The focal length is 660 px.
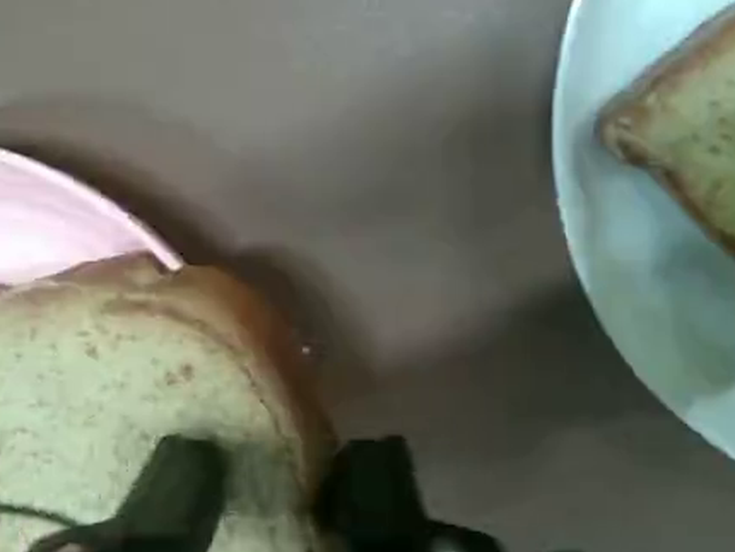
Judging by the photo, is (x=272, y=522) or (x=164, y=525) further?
(x=272, y=522)

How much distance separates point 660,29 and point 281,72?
91mm

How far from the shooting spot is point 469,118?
0.168 metres

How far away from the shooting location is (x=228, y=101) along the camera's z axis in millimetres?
179

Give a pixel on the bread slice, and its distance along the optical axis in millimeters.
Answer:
[106, 426], 166 millimeters

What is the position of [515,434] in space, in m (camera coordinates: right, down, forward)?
(0.042, 0.045, 0.192)

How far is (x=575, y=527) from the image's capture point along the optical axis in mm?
196

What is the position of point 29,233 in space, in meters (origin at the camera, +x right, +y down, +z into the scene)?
(-0.102, -0.013, 0.192)

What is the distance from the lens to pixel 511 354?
184 mm

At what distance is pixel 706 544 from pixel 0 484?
0.202 m

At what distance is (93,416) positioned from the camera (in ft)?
0.547

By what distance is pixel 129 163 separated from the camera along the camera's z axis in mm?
190

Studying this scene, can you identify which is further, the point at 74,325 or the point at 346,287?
the point at 346,287

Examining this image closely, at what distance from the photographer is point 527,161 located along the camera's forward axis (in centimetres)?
16.9

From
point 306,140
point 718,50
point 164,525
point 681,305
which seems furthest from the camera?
point 306,140

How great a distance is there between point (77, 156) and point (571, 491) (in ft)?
0.573

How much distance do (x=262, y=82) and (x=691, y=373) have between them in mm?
128

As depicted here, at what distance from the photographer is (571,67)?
0.457 ft
